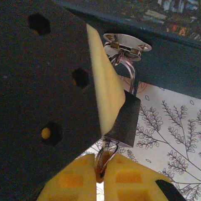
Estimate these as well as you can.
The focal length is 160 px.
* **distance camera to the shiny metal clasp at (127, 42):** 8.2 centimetres.
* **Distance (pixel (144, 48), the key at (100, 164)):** 6.2 centimetres.
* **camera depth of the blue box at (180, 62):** 9.1 centimetres.
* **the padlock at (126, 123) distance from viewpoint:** 9.0 centimetres.
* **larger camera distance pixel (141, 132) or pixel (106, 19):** Pixel (141, 132).
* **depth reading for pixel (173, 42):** 7.5 centimetres.
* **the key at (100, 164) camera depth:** 7.8 centimetres.
